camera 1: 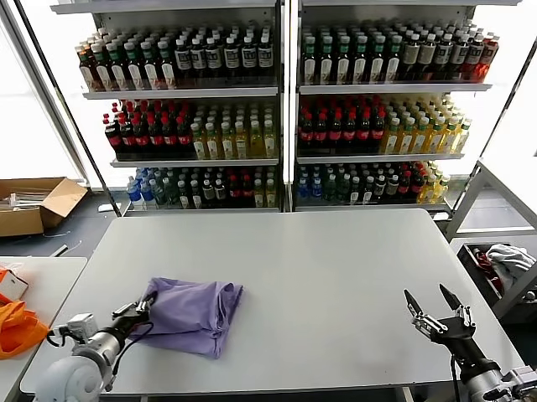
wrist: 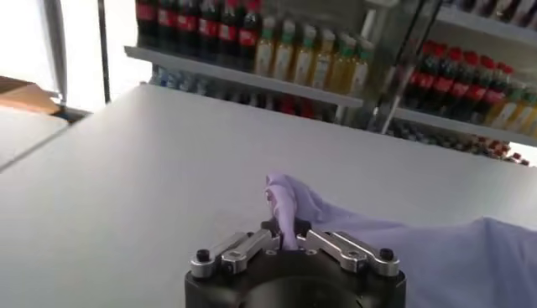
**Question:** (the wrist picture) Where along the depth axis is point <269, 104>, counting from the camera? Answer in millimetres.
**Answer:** 1224 millimetres

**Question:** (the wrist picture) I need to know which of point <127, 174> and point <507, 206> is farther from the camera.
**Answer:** point <507, 206>

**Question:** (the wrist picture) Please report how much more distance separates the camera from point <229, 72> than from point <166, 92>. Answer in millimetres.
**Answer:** 499 millimetres

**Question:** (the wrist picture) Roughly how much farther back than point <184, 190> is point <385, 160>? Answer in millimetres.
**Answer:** 175 millimetres

